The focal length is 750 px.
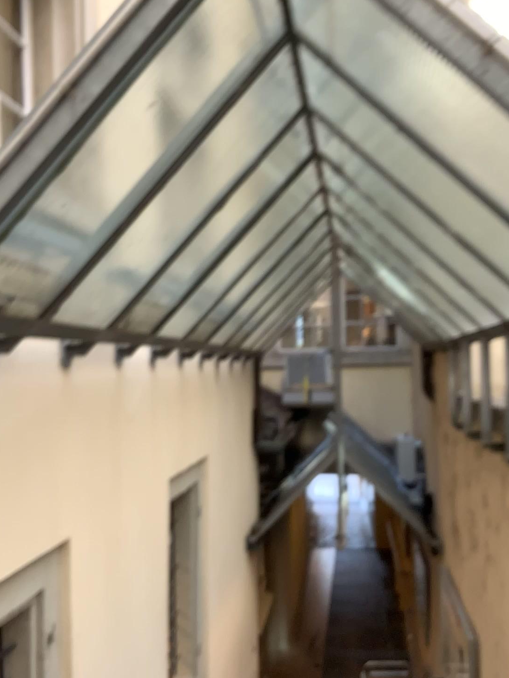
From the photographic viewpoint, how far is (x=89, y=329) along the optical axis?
2651 millimetres

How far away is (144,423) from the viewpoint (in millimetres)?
3861

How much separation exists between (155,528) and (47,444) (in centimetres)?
154

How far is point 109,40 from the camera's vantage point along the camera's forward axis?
5.01 feet

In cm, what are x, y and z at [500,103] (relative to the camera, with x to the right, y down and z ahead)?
(46, -44, 146)

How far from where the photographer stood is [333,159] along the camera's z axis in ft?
9.70

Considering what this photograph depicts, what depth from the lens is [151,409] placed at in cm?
398

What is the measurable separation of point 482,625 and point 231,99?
3.46 m

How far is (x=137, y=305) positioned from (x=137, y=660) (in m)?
1.88

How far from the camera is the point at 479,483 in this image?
4.34 m

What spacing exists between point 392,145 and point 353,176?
60cm

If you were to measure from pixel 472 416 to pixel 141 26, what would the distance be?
3.30m

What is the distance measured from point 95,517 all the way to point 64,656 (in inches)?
21.9

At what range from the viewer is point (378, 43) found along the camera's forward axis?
1711 millimetres

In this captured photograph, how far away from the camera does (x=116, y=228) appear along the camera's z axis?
2192mm

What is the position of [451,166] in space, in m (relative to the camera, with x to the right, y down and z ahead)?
(0.51, -0.45, 1.99)

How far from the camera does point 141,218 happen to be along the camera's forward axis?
2.33 metres

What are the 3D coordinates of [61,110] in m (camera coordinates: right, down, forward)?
(-0.40, -0.47, 1.56)
